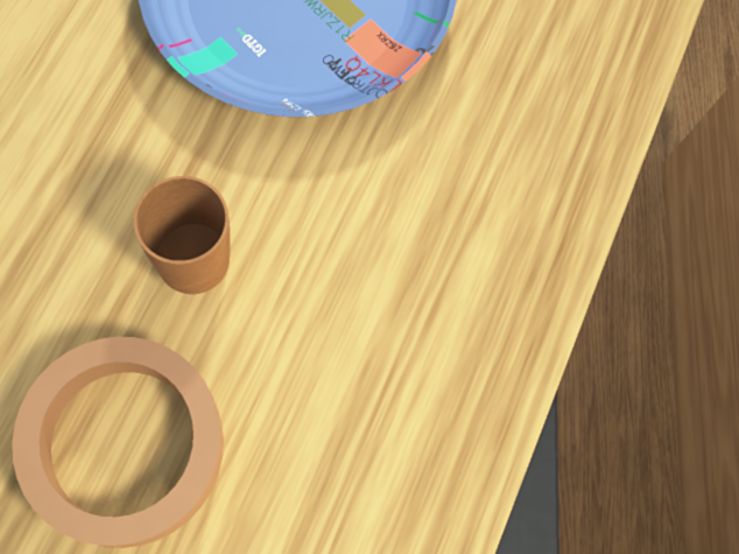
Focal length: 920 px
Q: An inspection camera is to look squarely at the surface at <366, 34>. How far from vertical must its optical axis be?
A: 0°
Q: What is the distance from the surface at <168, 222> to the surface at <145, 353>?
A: 7.6 centimeters
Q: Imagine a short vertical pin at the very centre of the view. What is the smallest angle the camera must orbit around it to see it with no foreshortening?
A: 71°
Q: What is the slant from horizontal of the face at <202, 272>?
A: 87°
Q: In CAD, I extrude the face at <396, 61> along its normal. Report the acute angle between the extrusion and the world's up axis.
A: 28°
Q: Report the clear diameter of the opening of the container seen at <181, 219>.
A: 4.4 centimeters
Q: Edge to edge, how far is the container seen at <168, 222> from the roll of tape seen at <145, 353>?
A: 3.3 centimeters
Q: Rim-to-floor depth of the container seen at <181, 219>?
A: 5.3 centimeters
